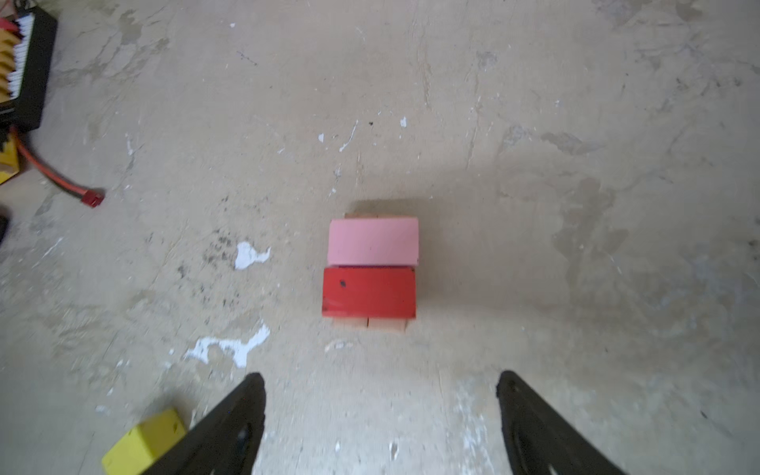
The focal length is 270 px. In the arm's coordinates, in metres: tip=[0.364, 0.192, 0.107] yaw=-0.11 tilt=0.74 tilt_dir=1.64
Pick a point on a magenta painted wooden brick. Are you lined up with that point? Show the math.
Magenta painted wooden brick: pixel (368, 241)
Where the gripper would land if lowered vertically: (398, 350)
Error right in the picture ≈ -0.016 m
Error up in the picture ≈ 0.066 m
Picture right, in the arm's axes = (cos(yaw), sin(yaw)) = (cos(-0.11), sin(-0.11)) = (0.994, -0.110)
Picture up, in the arm's axes = (-sin(yaw), cos(yaw)) = (0.110, 0.994)
Move = error right × picture right + error up × picture up = -0.016 × (0.994, -0.110) + 0.066 × (0.110, 0.994) = (-0.009, 0.067) m
Goal = tip + move = (0.364, 0.192) + (-0.009, 0.067) = (0.355, 0.259) m
Distance to move = √((-0.009)² + 0.067²) = 0.068 m
Lined up (within 0.02 m)? 0.068 ≥ 0.02, so no
